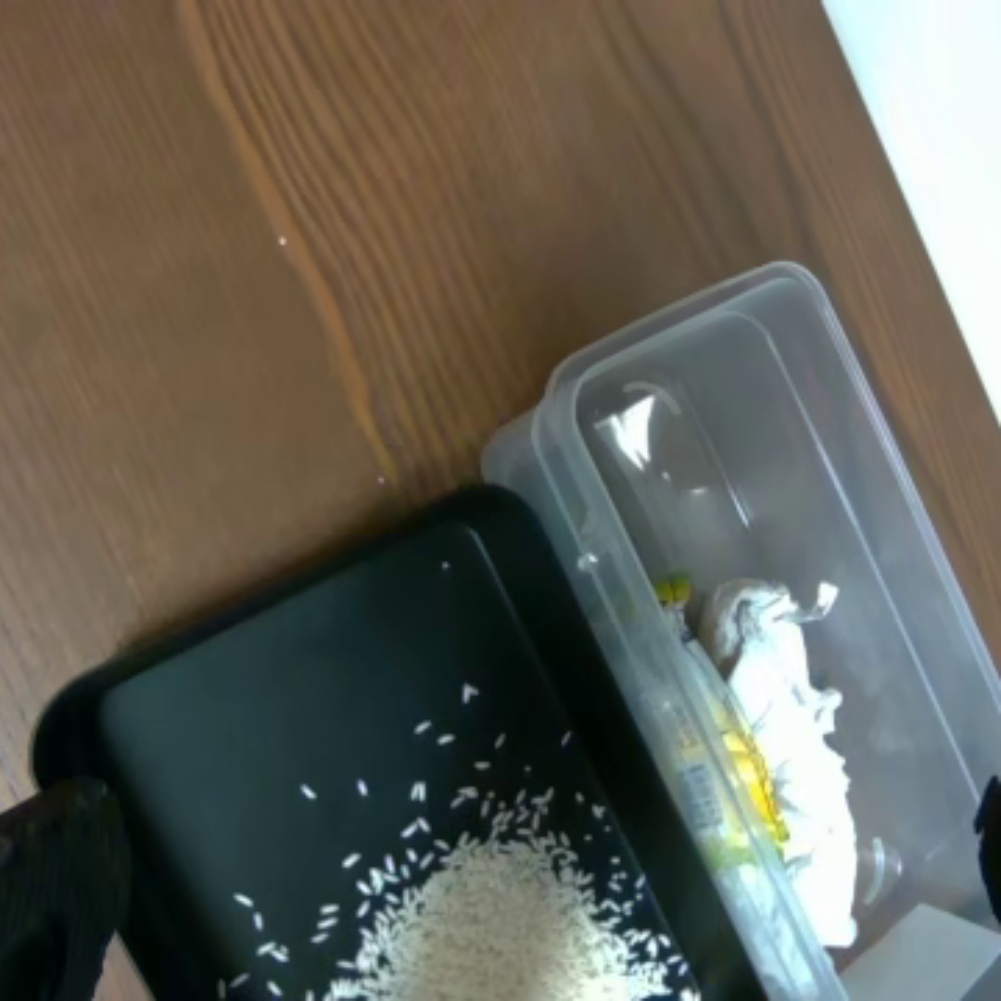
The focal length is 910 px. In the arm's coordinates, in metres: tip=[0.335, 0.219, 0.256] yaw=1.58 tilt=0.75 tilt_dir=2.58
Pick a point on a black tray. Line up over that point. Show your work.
Black tray: at (276, 704)
Where the gripper would land: (212, 691)
Error right in the image ~ 0.023 m
Error up in the image ~ -0.005 m
Image right, in the arm's axes = (cos(yaw), sin(yaw)) = (cos(1.58), sin(1.58)) = (-0.009, 1.000)
Image up, in the arm's axes = (-sin(yaw), cos(yaw)) = (-1.000, -0.009)
Move = error right * image right + error up * image up = 0.023 * (-0.009, 1.000) + (-0.005) * (-1.000, -0.009) = (0.005, 0.023) m
New position = tip + move = (0.335, 0.219) + (0.005, 0.023) = (0.340, 0.242) m
Length of the move = sqrt(0.005**2 + 0.023**2) = 0.024 m
Lined up before moving (within 0.02 m)? 0.024 >= 0.02, so no
